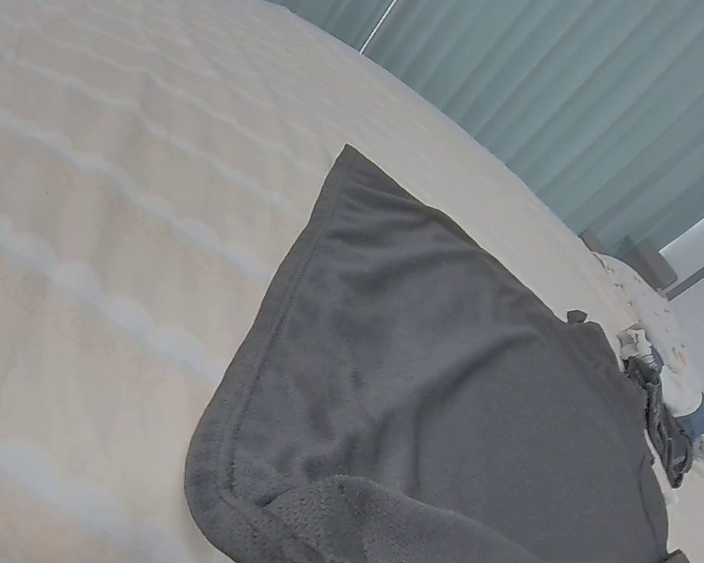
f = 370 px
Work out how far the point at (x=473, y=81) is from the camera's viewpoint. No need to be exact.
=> 147 centimeters
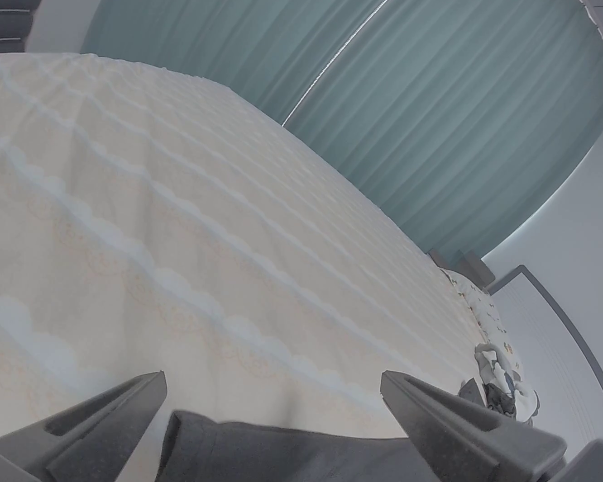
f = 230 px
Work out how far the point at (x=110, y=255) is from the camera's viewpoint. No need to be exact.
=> 11 centimeters
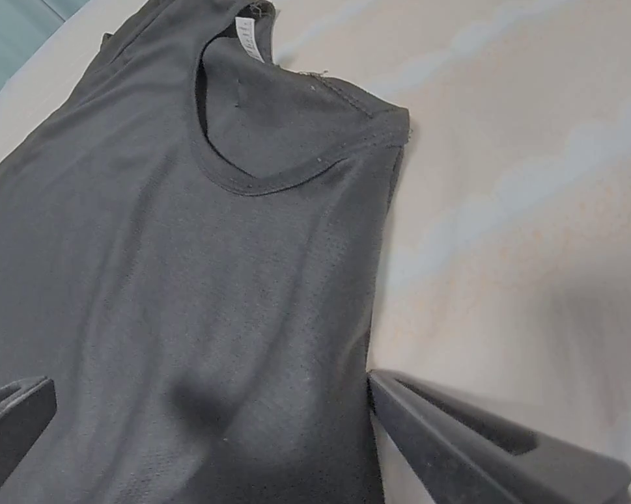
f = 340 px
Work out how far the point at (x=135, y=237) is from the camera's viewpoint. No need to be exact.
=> 16 centimeters
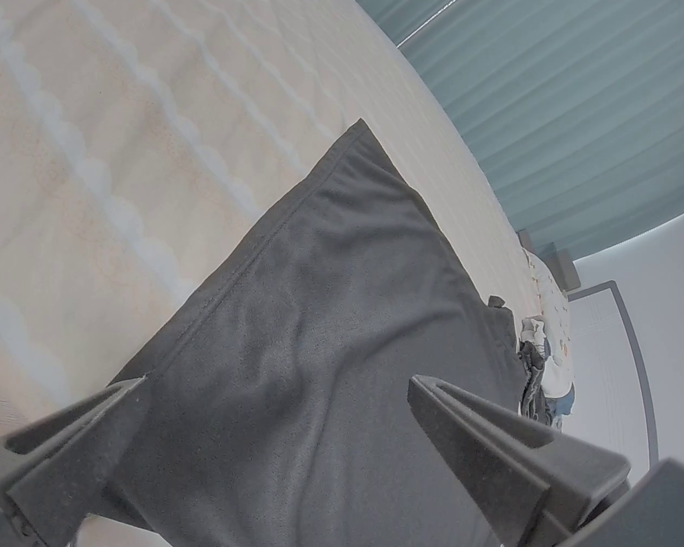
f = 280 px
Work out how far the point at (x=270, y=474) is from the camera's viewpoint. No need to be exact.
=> 14 centimeters
